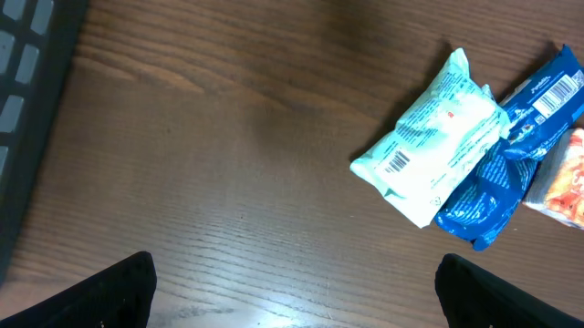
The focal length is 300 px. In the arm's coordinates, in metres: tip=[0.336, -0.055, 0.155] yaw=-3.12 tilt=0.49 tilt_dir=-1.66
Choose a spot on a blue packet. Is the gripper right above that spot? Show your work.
Blue packet: at (544, 105)
Going straight down, the gripper lands at: (282, 208)
Offset right in the image ≈ 0.211 m
Offset up in the image ≈ 0.090 m
Image right, in the arm's axes = (cos(yaw), sin(yaw)) = (cos(-3.12), sin(-3.12)) = (-1.000, -0.022)
Image up, in the arm's axes = (-sin(yaw), cos(yaw)) = (0.022, -1.000)
Move = offset right × image right + offset up × image up = 0.211 × (-1.000, -0.022) + 0.090 × (0.022, -1.000) = (-0.209, -0.095) m
Target = tip + move = (0.336, -0.055) + (-0.209, -0.095) = (0.127, -0.150) m
Length of the move = √((-0.209)² + (-0.095)²) = 0.230 m
Lined up (within 0.02 m)? 0.230 ≥ 0.02, so no
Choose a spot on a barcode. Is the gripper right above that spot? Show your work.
Barcode: at (400, 160)
Going straight down, the gripper lands at: (282, 208)
Offset right in the image ≈ 0.094 m
Offset up in the image ≈ 0.043 m
Image right, in the arm's axes = (cos(yaw), sin(yaw)) = (cos(-3.12), sin(-3.12)) = (-1.000, -0.022)
Image up, in the arm's axes = (-sin(yaw), cos(yaw)) = (0.022, -1.000)
Move = offset right × image right + offset up × image up = 0.094 × (-1.000, -0.022) + 0.043 × (0.022, -1.000) = (-0.093, -0.045) m
Target = tip + move = (0.336, -0.055) + (-0.093, -0.045) = (0.243, -0.100) m
Length of the move = √((-0.093)² + (-0.045)²) = 0.103 m
Lined up (within 0.02 m)? 0.103 ≥ 0.02, so no
